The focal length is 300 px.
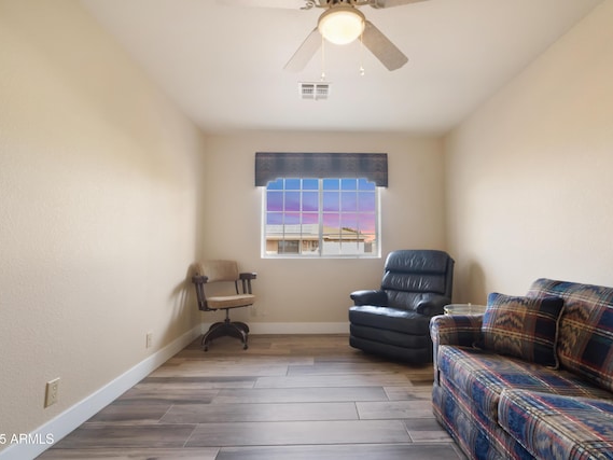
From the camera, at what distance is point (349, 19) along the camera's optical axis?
142cm

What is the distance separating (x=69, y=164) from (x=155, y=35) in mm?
1086

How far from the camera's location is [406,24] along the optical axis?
6.47ft

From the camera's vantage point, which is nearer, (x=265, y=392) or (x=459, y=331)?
(x=459, y=331)

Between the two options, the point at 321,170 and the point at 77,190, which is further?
the point at 321,170

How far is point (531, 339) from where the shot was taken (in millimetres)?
1604

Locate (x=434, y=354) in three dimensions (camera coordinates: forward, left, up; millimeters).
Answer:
(1938, -838, -812)

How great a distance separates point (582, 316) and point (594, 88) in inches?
55.0

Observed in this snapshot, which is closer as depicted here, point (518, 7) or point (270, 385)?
point (518, 7)

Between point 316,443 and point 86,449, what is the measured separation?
1.22 m

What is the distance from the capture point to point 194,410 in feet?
6.72

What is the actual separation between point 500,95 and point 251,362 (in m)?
3.43

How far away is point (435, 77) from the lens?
2.58 meters

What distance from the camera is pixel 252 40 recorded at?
7.18 feet

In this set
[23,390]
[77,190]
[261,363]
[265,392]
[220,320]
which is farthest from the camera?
[220,320]

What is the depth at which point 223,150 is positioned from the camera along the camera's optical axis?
406cm

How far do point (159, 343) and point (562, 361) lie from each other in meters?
3.03

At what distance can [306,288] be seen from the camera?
12.9 ft

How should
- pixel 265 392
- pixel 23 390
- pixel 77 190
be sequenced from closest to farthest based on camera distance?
1. pixel 23 390
2. pixel 77 190
3. pixel 265 392

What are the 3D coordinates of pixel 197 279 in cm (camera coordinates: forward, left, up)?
(332, 116, -53)

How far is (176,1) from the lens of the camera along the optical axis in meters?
1.88

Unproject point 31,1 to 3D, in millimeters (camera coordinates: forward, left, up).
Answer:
(1605, 1380, 1153)

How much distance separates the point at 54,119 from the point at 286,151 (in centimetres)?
258
